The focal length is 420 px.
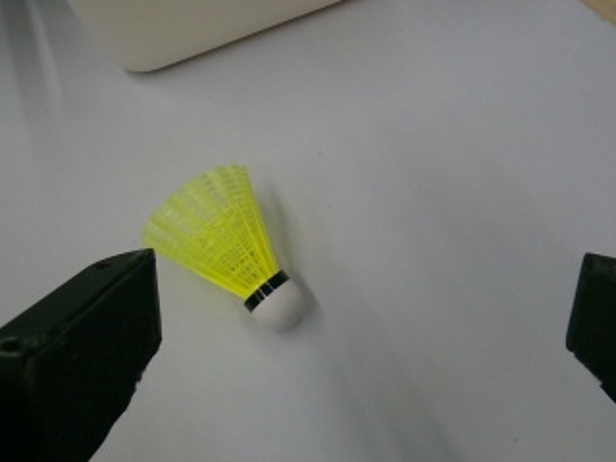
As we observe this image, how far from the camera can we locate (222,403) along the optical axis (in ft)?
0.68

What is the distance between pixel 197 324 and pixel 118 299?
0.17 metres

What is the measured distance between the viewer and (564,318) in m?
0.21

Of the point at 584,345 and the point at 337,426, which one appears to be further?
the point at 337,426

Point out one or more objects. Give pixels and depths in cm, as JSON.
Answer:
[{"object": "rounded white cork", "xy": [278, 301], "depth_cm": 20.3}, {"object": "skirt", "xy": [212, 235], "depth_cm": 19.8}]

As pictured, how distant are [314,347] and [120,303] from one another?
0.16 metres

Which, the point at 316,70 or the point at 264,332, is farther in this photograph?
the point at 316,70

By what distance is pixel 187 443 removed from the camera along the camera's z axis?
19.9 cm

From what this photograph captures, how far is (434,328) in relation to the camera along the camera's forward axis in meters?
0.21

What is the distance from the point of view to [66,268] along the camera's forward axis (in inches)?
9.84

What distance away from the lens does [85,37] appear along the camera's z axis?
34.8 centimetres

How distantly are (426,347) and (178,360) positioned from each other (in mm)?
127

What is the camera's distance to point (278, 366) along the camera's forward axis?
0.693ft

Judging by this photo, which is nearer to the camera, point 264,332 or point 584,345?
point 584,345

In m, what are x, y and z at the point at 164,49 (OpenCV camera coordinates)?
(-0.101, -0.129, 0.298)

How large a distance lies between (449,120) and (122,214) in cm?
21.8

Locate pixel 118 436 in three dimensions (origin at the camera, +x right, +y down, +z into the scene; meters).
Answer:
(-0.092, 0.100, 0.205)

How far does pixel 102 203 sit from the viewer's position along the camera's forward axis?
0.880ft
